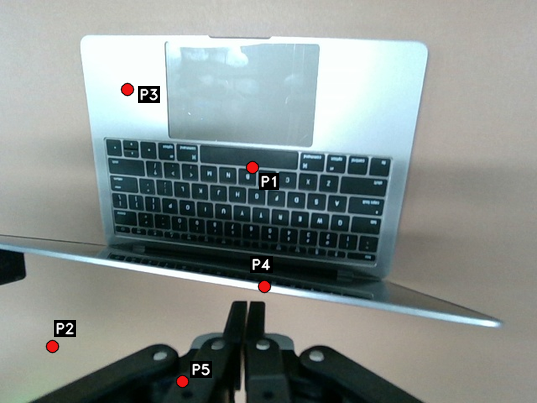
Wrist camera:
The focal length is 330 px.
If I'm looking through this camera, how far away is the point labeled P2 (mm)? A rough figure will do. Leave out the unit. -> 426
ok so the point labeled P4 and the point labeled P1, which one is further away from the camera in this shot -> point labeled P1
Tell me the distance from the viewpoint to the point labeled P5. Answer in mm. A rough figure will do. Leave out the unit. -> 92
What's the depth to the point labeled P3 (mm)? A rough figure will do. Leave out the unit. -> 303
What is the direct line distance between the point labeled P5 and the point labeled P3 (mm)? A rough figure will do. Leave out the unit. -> 285
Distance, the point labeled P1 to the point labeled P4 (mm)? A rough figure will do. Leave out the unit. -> 144
